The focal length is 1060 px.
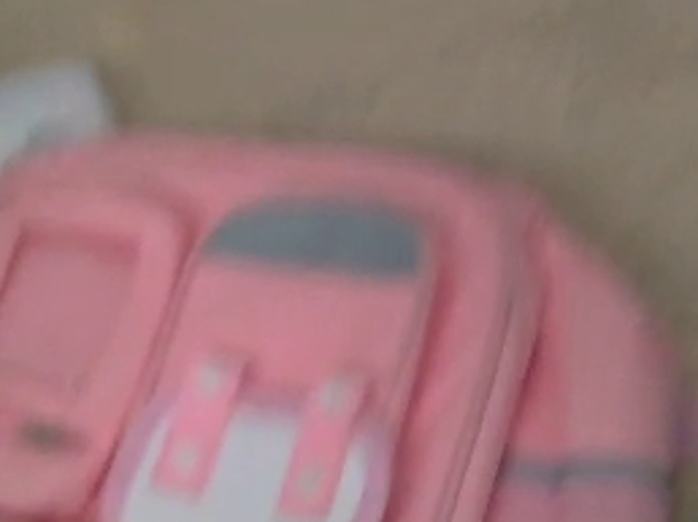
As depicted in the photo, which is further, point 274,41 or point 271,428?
point 274,41

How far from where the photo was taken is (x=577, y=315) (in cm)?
41.0

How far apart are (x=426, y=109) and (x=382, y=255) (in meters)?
0.155

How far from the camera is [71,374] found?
1.501 ft

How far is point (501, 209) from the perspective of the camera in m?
0.443

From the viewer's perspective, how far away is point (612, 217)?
1.611 ft

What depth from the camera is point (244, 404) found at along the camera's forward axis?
410 millimetres

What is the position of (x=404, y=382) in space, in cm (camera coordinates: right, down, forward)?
(2.1, 4.6, 39.7)

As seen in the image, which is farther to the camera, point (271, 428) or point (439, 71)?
point (439, 71)

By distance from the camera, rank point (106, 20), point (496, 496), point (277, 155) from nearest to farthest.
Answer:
point (496, 496) → point (277, 155) → point (106, 20)

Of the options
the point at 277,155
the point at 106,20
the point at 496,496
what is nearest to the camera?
the point at 496,496

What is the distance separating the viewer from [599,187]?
50.4 centimetres

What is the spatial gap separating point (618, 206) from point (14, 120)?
33.5 cm

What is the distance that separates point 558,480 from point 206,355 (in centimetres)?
15.0

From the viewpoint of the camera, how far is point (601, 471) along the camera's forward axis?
1.228 ft

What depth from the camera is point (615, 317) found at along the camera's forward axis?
406 millimetres

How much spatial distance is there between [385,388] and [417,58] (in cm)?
25.3

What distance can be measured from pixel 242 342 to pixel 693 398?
0.609 ft

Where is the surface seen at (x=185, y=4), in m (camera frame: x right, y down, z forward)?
(-0.105, -0.164, 0.686)

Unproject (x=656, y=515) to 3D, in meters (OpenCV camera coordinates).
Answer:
(0.107, 0.088, 0.362)

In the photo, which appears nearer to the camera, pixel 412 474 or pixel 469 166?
pixel 412 474

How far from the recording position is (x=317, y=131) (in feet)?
1.919

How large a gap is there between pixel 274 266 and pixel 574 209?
149mm
